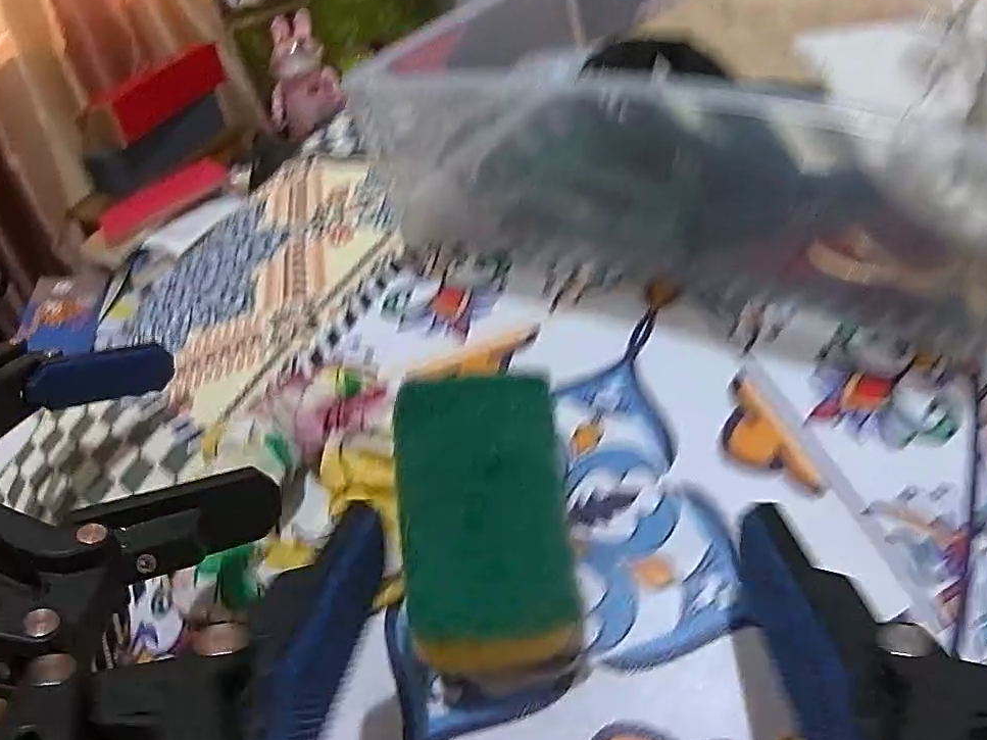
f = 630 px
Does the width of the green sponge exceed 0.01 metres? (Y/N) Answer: Y.
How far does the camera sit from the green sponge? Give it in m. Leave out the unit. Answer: 0.107
